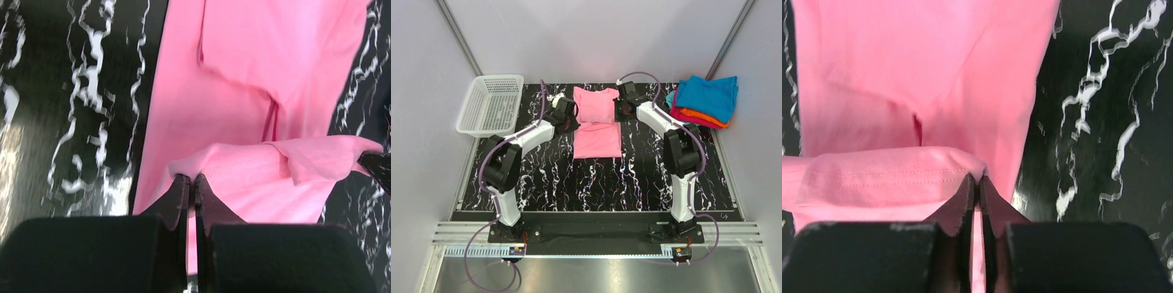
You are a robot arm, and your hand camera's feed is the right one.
Teleop check — nudging the hand 6 cm forward, would it still be short of the shirt at column 935, row 68? Yes
Say whether the arm needs to shift left or right to align with the shirt at column 935, row 68. Left
